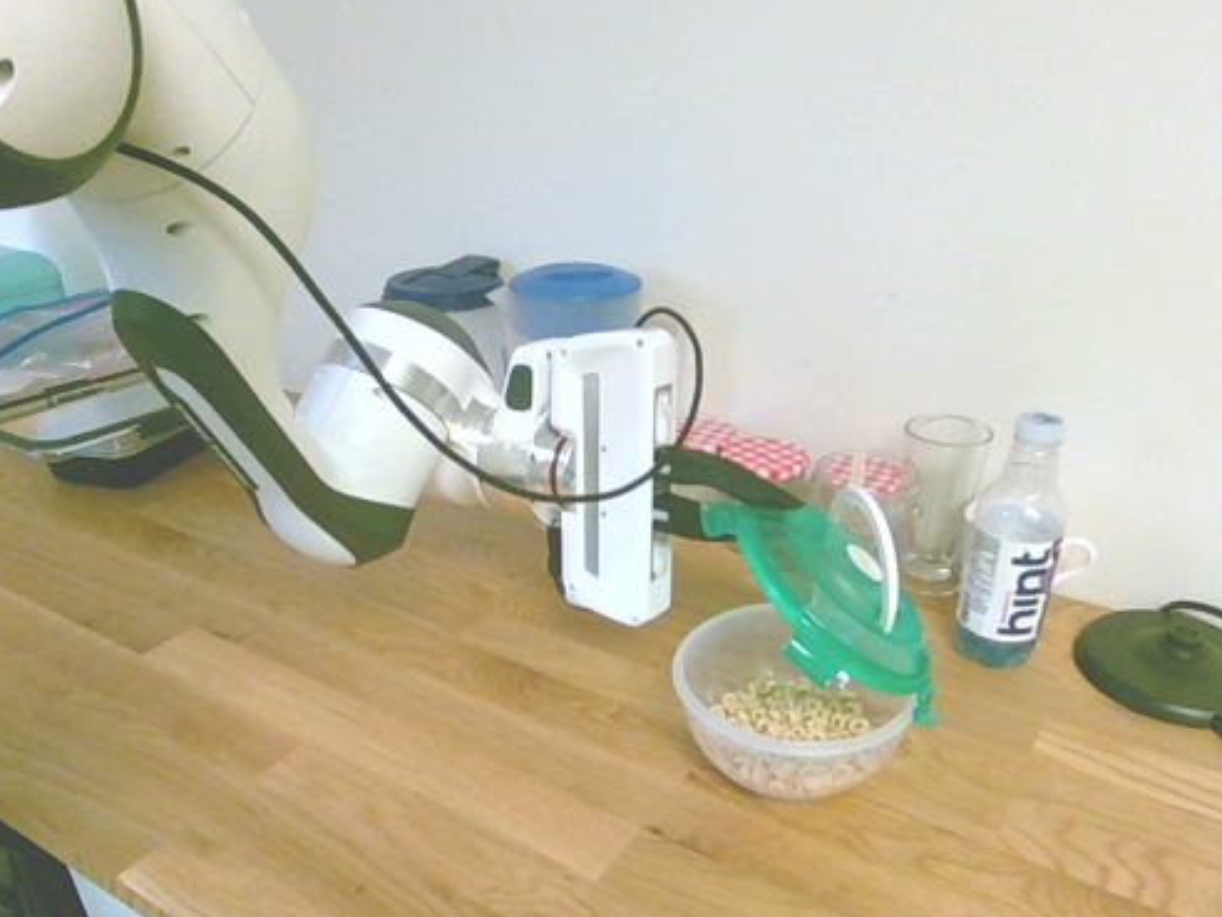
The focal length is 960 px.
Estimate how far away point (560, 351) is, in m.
0.621
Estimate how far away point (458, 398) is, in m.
0.640
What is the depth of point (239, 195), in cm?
42.5
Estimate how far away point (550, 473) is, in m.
0.648
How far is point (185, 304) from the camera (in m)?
0.443
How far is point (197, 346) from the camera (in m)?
0.456
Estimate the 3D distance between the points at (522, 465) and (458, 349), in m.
0.087
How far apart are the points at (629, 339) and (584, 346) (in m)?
0.032
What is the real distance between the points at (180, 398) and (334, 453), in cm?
10.6
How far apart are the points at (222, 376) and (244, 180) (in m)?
0.097
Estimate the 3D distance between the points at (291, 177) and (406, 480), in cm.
20.7
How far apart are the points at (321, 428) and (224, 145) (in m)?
0.211
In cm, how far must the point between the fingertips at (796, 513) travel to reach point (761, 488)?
2.6
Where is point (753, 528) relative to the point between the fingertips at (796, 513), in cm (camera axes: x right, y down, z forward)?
-2.5, 0.9, 0.7
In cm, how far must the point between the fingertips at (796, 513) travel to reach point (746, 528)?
3.2
